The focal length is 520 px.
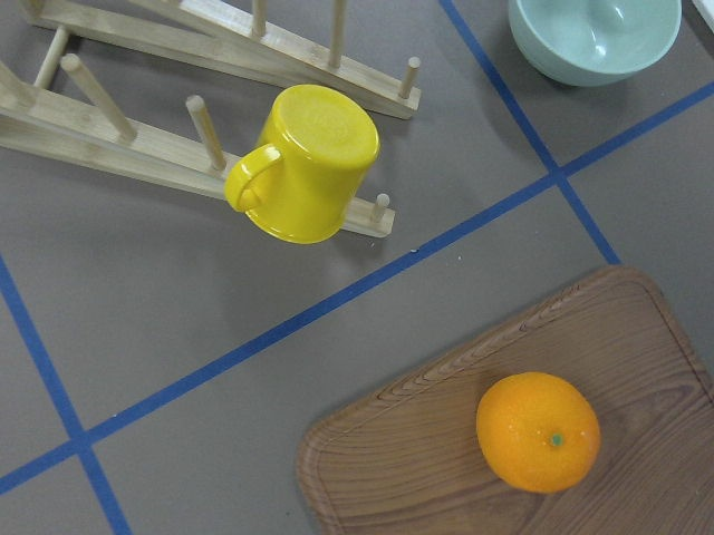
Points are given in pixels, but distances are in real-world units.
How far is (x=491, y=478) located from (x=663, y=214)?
24.0cm

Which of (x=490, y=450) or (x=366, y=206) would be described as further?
(x=366, y=206)

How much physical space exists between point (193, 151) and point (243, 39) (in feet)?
0.296

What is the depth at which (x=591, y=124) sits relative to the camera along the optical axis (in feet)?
1.333

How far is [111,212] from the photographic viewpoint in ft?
1.167

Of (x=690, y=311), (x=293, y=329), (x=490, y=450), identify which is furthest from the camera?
(x=690, y=311)

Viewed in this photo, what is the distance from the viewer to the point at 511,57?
1.342 feet

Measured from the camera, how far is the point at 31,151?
34.4cm

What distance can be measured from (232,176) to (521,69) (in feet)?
0.885

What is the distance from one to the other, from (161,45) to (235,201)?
0.181 metres

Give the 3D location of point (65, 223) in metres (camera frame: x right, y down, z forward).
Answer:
(-0.198, -0.031, 0.352)

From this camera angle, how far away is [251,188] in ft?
0.871

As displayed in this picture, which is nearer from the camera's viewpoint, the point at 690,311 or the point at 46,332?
the point at 46,332

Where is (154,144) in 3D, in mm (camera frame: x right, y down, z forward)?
(-118, -73, 301)

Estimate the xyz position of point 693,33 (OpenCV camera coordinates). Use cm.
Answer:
(28.2, -19.8, 43.1)

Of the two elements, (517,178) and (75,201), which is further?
(517,178)

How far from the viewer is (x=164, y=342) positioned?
0.344 m

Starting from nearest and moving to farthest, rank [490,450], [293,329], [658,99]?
[490,450] → [293,329] → [658,99]

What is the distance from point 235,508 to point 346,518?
0.071 metres

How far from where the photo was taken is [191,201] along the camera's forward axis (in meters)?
0.362

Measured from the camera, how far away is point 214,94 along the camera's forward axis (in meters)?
0.379

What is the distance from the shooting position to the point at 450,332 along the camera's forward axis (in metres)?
0.364

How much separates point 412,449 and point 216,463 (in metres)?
0.126
